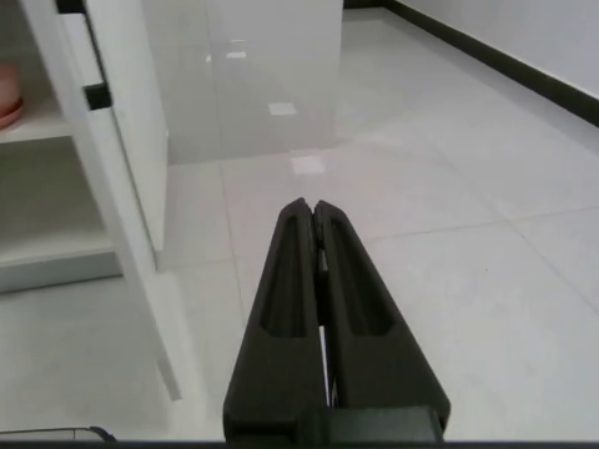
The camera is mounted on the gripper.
**Question:** Pixel <417, 109> farther than pixel <461, 176> by in m? Answer in JSON.
**Answer:** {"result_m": 0.32}

**Question:** For this image, determine the depth of pixel <423, 206>. Measure in m. Answer in JSON.
**Answer:** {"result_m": 1.19}

**Question:** Would you say pixel <537, 86> lies more than 0.8 m from where the camera is? Answer in JSON.
**Answer:** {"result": true}

**Question:** Please tell me the depth of pixel <519, 144> as seen from the camera. Measure in m. Answer in JSON.
**Answer:** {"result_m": 1.42}

**Question:** Of pixel <452, 255> and pixel <378, 29>, which sits deeper in the scene? Answer in JSON.
**Answer:** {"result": "pixel <378, 29>"}

**Question:** For the log: distance between pixel <537, 86> and pixel <461, 176> in m? Answer in JSON.
**Answer:** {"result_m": 0.83}

